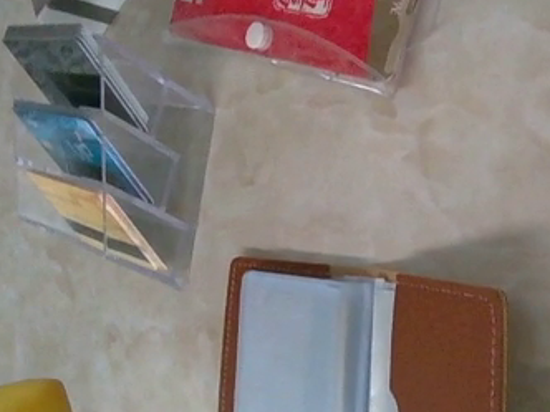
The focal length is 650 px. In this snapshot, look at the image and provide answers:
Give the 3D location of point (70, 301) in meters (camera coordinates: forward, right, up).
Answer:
(0.437, -0.127, -0.060)

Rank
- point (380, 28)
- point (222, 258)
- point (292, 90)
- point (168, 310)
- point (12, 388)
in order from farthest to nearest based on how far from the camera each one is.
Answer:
point (168, 310) > point (222, 258) > point (292, 90) > point (380, 28) > point (12, 388)

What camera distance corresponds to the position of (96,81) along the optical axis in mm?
313

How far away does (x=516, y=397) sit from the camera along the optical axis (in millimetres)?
208

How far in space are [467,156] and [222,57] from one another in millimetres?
156

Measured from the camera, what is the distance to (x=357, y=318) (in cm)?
24.7

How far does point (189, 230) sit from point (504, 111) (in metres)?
0.180

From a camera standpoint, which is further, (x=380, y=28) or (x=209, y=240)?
(x=209, y=240)

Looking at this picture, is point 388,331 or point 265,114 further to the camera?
point 265,114

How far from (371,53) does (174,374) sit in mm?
196

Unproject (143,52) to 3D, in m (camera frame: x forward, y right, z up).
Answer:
(0.393, -0.076, 0.091)

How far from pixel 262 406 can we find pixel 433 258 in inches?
3.95

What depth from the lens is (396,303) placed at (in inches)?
9.10

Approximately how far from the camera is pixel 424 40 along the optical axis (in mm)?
242

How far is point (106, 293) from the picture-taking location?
40.3 cm

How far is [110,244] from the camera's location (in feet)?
1.198

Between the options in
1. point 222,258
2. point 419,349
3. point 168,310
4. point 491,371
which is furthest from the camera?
point 168,310

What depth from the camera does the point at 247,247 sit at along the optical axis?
312 millimetres

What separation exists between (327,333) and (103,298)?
192mm

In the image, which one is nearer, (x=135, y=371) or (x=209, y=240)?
(x=209, y=240)

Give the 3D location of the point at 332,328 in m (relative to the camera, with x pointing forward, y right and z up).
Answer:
(0.255, 0.022, -0.047)

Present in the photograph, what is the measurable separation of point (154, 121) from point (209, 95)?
0.034 m

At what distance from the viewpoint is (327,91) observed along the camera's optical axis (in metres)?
0.280
